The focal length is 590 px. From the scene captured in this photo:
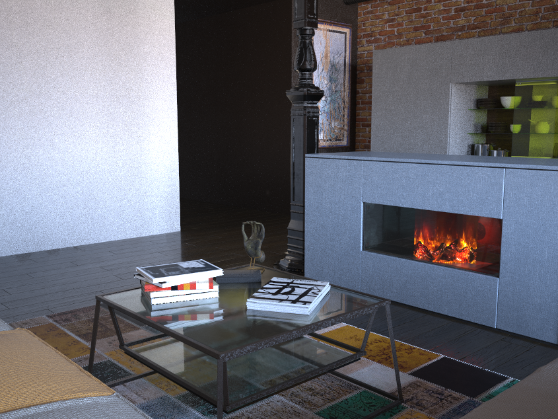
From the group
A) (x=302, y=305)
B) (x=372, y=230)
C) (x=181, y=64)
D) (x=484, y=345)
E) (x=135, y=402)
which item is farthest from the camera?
(x=181, y=64)

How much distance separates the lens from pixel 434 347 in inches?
107

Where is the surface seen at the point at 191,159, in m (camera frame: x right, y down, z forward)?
(-1.22, -0.69, 8.16)

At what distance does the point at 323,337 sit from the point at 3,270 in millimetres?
2899

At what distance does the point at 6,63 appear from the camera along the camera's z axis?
14.9 ft

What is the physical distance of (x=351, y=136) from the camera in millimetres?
7329

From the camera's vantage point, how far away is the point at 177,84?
8236 mm

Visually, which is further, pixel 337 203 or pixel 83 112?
pixel 83 112

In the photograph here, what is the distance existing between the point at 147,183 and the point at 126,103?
0.75 meters

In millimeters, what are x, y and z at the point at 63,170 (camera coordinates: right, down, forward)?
(-1815, -325, 4911)

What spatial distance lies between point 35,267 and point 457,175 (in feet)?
9.93

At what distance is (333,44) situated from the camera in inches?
270

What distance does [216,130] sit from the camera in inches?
302

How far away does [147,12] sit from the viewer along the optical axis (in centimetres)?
529

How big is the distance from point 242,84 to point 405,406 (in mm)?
5619

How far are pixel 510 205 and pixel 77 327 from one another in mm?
2236

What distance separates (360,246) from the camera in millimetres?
3557

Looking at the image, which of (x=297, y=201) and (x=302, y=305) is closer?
(x=302, y=305)

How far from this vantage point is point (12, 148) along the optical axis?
4.62 metres

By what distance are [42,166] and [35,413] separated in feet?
12.7

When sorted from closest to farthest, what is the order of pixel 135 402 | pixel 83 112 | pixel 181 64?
1. pixel 135 402
2. pixel 83 112
3. pixel 181 64

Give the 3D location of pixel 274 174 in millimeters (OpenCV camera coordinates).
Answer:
(-55, -409, 6918)

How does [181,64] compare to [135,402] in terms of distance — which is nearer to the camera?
[135,402]
